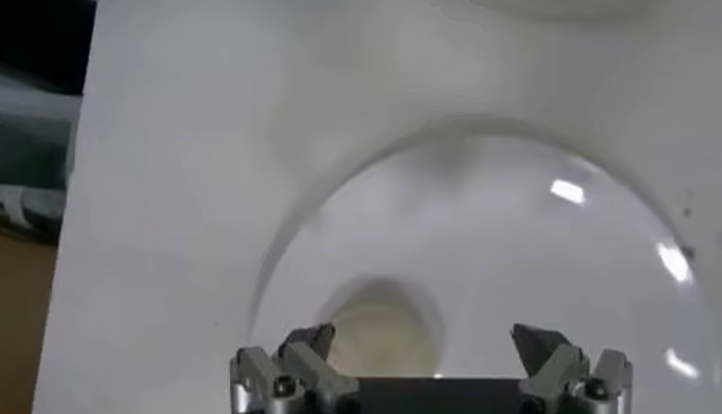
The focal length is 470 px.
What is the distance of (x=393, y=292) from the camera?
31.6cm

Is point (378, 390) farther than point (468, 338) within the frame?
No

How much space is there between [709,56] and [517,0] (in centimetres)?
15.3

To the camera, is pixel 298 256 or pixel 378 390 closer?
pixel 378 390

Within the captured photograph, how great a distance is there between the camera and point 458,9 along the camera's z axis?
1.116 ft

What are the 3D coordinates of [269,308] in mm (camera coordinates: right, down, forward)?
(-59, 66, 309)

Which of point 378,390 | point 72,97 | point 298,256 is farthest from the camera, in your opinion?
point 72,97

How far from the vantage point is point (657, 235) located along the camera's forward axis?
30.6cm

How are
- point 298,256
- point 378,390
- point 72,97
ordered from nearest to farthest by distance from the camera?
point 378,390, point 298,256, point 72,97

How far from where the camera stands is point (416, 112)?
33.3cm

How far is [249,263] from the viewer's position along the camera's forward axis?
1.063 feet

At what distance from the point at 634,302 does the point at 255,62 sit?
0.314 metres

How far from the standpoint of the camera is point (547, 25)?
13.29 inches

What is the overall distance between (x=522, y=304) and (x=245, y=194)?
0.205 m

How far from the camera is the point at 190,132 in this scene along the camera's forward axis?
0.336 metres

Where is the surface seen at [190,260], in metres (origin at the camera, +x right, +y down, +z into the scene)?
(-0.114, 0.036, 0.325)

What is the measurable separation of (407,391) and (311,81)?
9.45 inches

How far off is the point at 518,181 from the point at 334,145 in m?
0.130

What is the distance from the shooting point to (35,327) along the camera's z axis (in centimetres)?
108.3

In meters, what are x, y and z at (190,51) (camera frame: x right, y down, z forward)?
(-0.119, -0.109, 0.344)

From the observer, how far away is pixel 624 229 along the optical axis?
1.018 feet

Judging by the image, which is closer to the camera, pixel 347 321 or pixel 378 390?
pixel 378 390

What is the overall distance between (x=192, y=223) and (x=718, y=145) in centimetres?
38.1
